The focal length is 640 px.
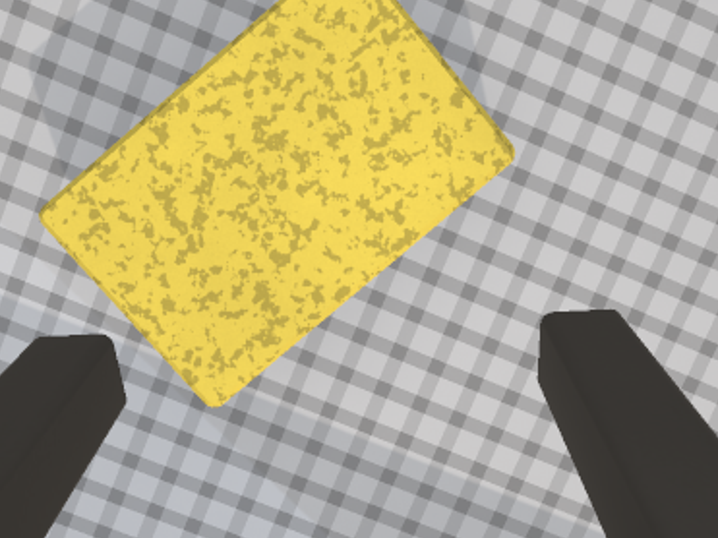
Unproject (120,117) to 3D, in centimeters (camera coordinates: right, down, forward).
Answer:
(-7.2, -4.6, 20.0)

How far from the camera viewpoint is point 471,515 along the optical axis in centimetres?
21.2

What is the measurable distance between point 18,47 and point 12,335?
88mm

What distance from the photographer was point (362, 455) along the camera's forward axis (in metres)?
0.210

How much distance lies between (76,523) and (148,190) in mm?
116

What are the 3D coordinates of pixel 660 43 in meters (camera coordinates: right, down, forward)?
(0.093, -0.069, 0.195)

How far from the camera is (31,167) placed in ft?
0.663

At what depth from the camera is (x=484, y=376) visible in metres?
0.207

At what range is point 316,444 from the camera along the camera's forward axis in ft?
0.690

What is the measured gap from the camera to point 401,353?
0.678 ft

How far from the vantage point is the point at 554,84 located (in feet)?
0.646

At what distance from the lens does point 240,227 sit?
17.7 centimetres

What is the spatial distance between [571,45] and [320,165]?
8.9 cm

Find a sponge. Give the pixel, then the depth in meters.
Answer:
[279,179], 0.175 meters
